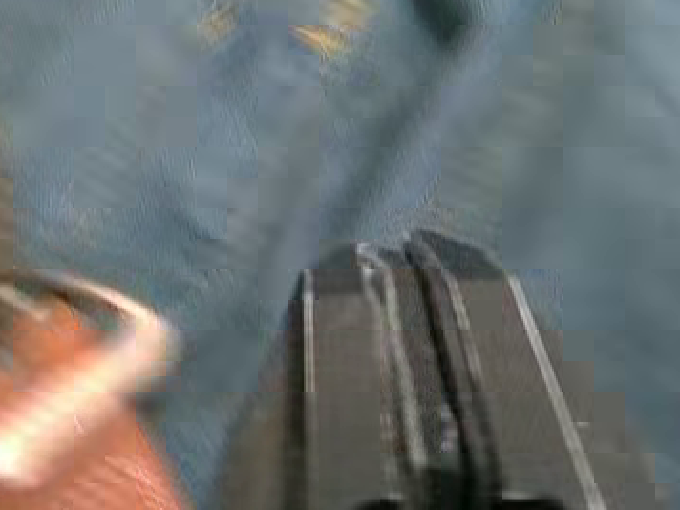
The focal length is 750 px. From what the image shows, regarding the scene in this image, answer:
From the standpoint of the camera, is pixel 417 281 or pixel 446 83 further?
pixel 446 83

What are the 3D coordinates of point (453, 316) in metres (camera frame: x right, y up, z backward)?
(0.011, -0.006, -0.071)

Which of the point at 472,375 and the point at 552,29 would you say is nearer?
the point at 472,375

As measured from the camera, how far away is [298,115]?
0.622 feet

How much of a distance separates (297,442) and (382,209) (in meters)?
0.123

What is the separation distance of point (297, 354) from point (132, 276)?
0.111 metres

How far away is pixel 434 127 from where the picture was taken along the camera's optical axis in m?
0.191

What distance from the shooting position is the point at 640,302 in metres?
0.167

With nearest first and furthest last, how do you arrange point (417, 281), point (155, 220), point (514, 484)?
point (514, 484) → point (417, 281) → point (155, 220)

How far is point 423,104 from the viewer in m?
0.193

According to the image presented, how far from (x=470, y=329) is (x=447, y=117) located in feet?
0.427

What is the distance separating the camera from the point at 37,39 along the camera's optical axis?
0.628 feet

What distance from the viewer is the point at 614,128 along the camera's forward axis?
18.9 centimetres

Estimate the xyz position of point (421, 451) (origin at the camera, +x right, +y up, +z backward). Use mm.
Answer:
(7, -16, -62)

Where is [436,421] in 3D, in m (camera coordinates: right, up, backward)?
(0.008, -0.014, -0.064)

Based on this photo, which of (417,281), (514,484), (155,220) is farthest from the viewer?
(155,220)

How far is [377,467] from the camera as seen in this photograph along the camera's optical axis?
0.197 ft

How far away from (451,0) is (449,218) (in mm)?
66

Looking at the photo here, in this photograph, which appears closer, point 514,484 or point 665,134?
point 514,484

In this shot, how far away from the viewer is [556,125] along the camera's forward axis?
19.0 centimetres

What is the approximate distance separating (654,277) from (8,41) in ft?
0.566

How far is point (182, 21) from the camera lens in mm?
195

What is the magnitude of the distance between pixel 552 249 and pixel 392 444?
0.124 metres
